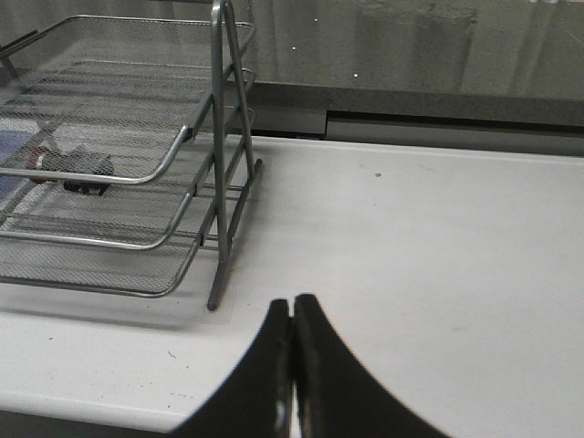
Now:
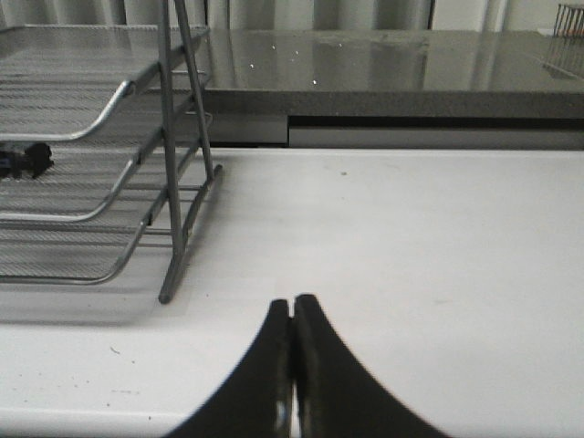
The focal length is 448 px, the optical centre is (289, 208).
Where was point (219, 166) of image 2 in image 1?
[259, 160]
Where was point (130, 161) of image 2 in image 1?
[187, 194]
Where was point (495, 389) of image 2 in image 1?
[497, 419]
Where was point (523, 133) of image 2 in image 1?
[562, 139]
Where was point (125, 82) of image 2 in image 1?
[184, 128]
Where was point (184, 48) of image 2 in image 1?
[234, 66]
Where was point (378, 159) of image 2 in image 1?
[412, 158]
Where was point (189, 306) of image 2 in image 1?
[233, 314]
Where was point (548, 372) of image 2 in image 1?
[546, 406]
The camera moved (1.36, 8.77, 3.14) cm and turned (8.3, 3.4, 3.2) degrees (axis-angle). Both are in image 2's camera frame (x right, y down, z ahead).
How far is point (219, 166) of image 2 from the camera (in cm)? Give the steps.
Match in image 1: (259, 160)
Lens distortion: small
With the camera's turn undone = (259, 160) rotated by (-8.3, -3.4, -3.2) degrees = (232, 227)
Disparity in y = 227 - 166 = 61 px
Pixels from centre = 227 - 208 = 19 px
Depth = (focal length · move down - pixels from centre · move ahead) / disparity = (448 · 8.77 - 19 · 3.14) / 61 = (3928.96 - 59.66) / 61 = 3869.3 / 61 = 63.4 cm
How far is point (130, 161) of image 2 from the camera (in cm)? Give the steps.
Match in image 1: (187, 194)
Lens distortion: small
With the camera's turn undone = (187, 194) rotated by (-8.3, -3.4, -3.2) degrees = (159, 266)
Disparity in y = 266 - 161 = 105 px
Pixels from centre = 266 - 208 = 58 px
Depth = (focal length · move down - pixels from centre · move ahead) / disparity = (448 · 8.77 - 58 · 3.14) / 105 = (3928.96 - 182.12) / 105 = 3746.84 / 105 = 35.7 cm
